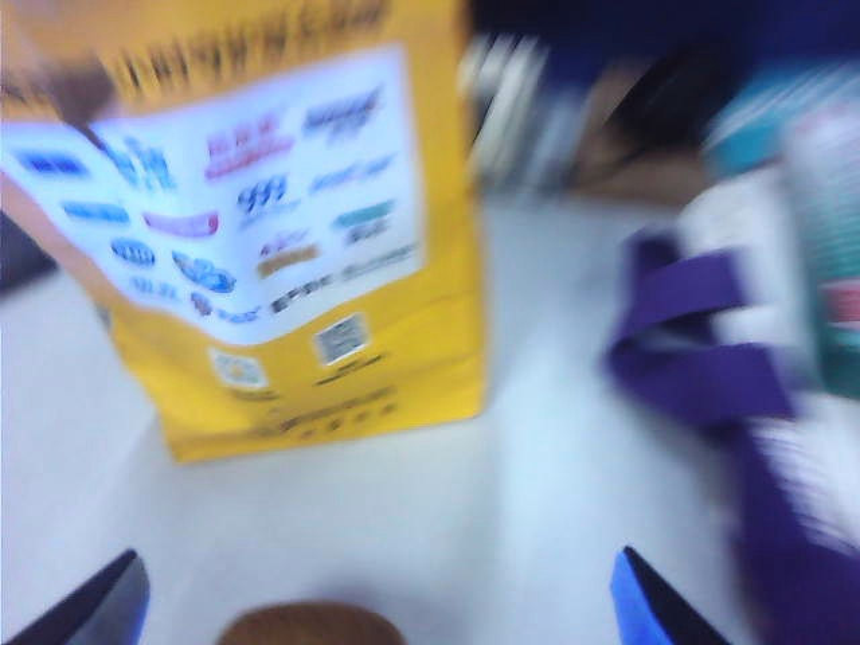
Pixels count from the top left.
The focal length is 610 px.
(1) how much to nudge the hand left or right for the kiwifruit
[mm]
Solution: left by 34 mm
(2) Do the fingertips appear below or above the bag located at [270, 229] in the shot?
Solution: below
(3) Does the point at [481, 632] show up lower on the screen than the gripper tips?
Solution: yes
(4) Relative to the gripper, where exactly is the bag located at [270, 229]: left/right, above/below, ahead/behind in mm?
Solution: left by 43 mm, then up by 10 mm, then forward by 105 mm
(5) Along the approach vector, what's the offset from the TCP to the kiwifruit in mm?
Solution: about 57 mm
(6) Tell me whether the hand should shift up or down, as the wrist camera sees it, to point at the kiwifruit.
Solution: down
